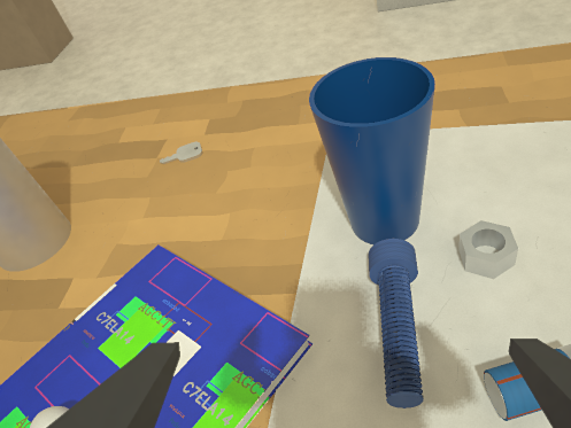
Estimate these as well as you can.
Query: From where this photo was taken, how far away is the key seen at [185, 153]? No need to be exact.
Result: 19 in
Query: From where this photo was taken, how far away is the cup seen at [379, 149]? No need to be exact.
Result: 10 in
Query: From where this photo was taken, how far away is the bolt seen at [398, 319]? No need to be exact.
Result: 10 in
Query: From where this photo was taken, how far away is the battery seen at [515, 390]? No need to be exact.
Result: 9 in
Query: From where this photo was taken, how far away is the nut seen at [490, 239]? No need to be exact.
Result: 12 in
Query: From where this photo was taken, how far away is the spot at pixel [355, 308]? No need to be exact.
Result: 12 in
